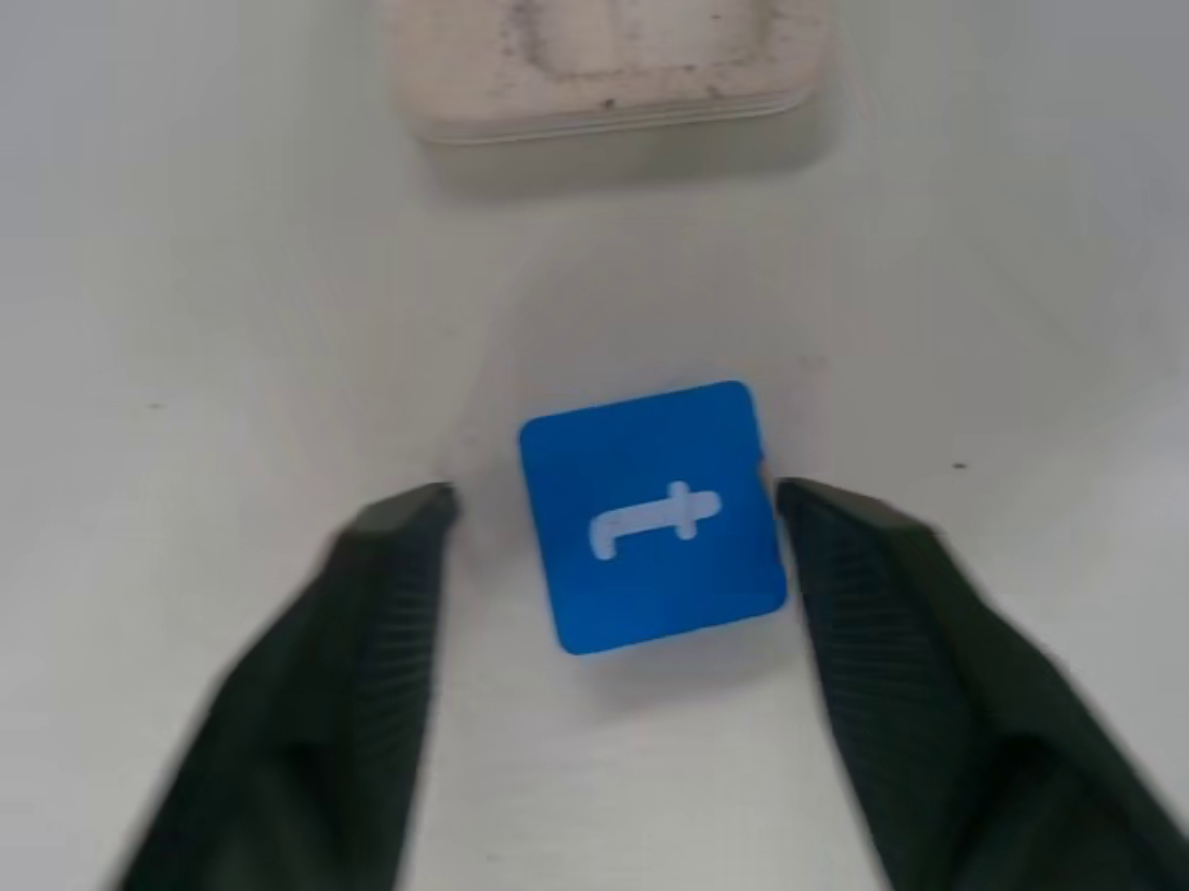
The real width of the blue block is roughly 3 centimeters.
